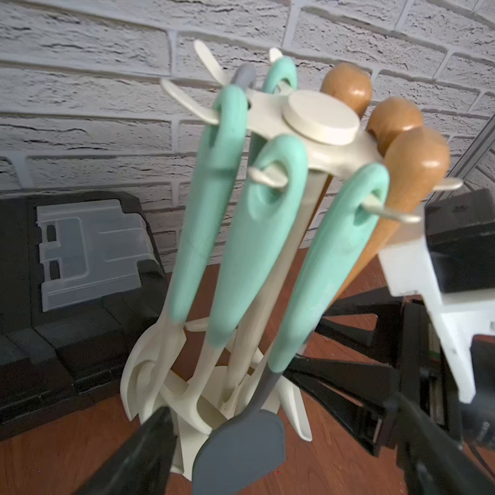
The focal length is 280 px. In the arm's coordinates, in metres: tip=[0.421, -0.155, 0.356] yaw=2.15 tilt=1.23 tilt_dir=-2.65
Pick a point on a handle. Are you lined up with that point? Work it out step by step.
Handle: pixel (320, 287)
Spot straight below the gripper: (233, 477)
Gap right in the picture: about 0.005 m
Gap up in the picture: about 0.034 m
Picture right, in the arm's axes = (cos(yaw), sin(yaw)) = (cos(2.15), sin(2.15)) = (-0.547, 0.837)
Picture up, in the arm's axes = (-sin(yaw), cos(yaw)) = (-0.837, -0.547)
Move = gap right * picture right + gap up * picture up = 0.005 * (-0.547, 0.837) + 0.034 * (-0.837, -0.547) = (-0.031, -0.014) m
New position = tip + move = (0.421, -0.155) + (-0.031, -0.014) = (0.390, -0.169) m
Length of the move = sqrt((-0.031)^2 + (-0.014)^2) = 0.034 m
Lined up (within 0.02 m)? 0.034 >= 0.02, so no
